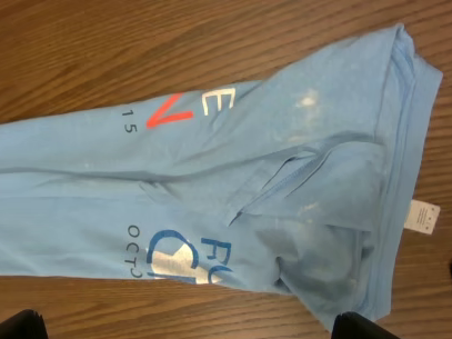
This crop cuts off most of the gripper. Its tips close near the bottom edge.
<question>Please find the distance between the blue cloth at [233, 187] and the gripper's fingertips.</question>
<answer>Around 282 mm</answer>
